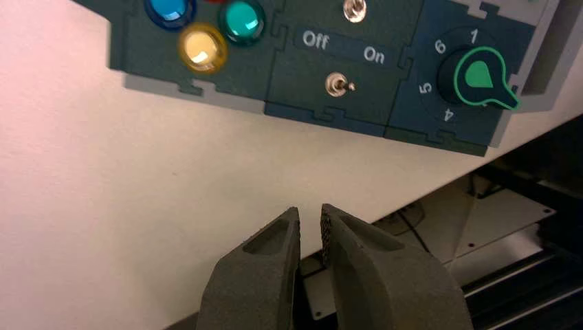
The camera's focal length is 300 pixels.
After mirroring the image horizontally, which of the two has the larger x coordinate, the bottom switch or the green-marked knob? the bottom switch
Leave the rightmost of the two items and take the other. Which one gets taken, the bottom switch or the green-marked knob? the bottom switch
